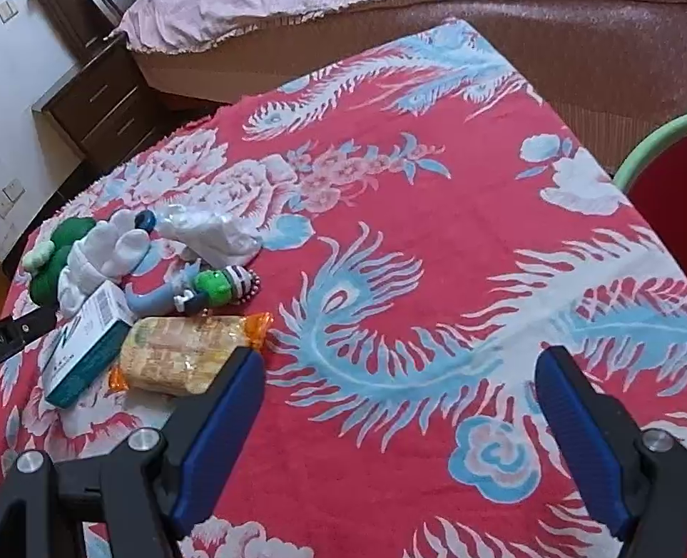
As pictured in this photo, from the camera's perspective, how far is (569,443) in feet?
0.29

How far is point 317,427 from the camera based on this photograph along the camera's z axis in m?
0.19

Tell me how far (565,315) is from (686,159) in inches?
7.13

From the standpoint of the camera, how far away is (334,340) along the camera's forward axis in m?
0.21

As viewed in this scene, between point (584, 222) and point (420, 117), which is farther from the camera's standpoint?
point (420, 117)

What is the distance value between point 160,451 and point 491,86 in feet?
0.95

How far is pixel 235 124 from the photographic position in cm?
37.3

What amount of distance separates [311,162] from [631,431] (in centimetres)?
26.2

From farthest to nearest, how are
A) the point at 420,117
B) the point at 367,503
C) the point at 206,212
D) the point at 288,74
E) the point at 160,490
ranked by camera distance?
the point at 288,74 > the point at 420,117 > the point at 206,212 > the point at 367,503 > the point at 160,490

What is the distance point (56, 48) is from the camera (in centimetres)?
145.0

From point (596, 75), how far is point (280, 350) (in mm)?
612

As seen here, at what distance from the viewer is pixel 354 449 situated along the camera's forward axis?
173 mm

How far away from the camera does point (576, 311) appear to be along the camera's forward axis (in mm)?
165

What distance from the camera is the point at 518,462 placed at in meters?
0.14

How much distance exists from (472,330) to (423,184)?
98 mm

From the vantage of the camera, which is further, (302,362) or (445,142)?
(445,142)

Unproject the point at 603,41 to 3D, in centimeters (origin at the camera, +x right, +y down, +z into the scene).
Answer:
(36.9, -33.9, 48.0)

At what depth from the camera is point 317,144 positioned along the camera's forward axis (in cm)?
30.3

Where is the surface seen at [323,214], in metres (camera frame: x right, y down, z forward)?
(-0.012, -0.038, 0.260)

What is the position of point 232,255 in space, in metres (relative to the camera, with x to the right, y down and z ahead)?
(-0.066, -0.013, 0.253)

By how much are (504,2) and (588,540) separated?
70.0cm

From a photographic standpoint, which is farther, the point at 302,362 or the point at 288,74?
the point at 288,74

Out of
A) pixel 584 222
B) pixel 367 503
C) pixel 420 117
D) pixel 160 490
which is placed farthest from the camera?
pixel 420 117
